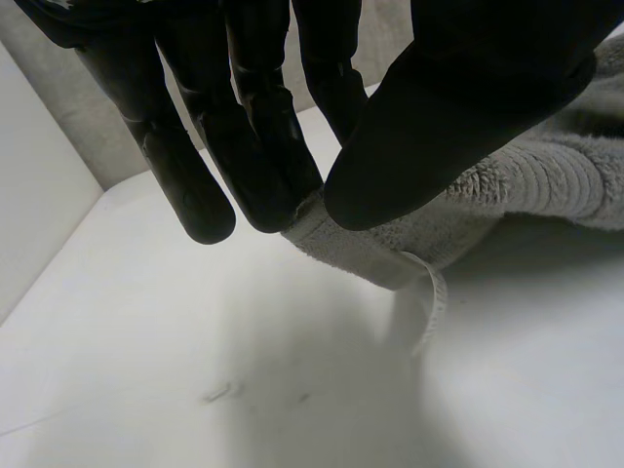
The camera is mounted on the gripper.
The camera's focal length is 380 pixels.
Question: What's the range from the camera to point (183, 392)?
Answer: 23.3 cm

Question: Which has more distance from the camera: point (585, 284) or point (94, 369)?
Answer: point (94, 369)

Question: How far does the camera sit from point (217, 306)?
Answer: 30.0 cm

Question: Which is the closer of the two, point (367, 40) or point (340, 409)?
Answer: point (340, 409)

Question: depth of point (365, 383)
Answer: 19.5 cm

Question: What distance separates point (365, 383) from point (340, 409)?
Answer: 1.8 cm

